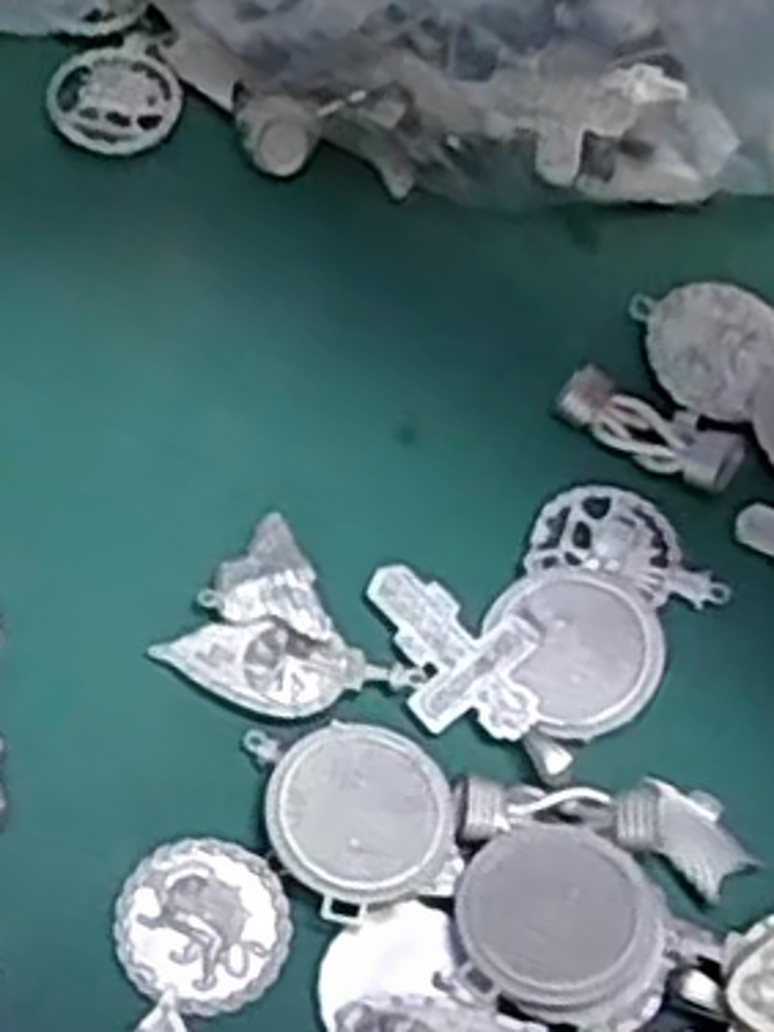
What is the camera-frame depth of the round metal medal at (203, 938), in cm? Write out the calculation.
Edge pixels: (112, 927), (293, 927)
Physical size across the line of sight ≈ 3.9 cm
Size in the image = 293 − 112 = 181 px
Focal length ≈ 1590 px
Distance from the camera = focal length × physical size / size in the image = 1590 × 3.9 / 181 = 34.3 cm
